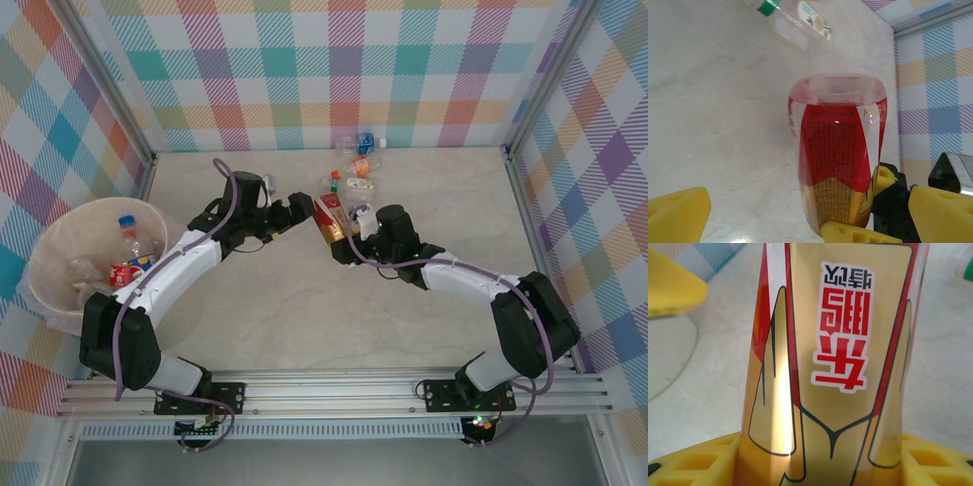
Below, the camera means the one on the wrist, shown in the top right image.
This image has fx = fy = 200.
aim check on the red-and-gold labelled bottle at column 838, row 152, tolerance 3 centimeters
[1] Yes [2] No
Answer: [1] Yes
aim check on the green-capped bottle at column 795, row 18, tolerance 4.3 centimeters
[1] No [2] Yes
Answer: [1] No
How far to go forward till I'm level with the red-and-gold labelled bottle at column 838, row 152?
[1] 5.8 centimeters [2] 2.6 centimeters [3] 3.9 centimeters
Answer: [3] 3.9 centimeters
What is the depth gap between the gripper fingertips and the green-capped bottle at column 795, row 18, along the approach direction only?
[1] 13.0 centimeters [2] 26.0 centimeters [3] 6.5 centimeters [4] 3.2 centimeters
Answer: [2] 26.0 centimeters
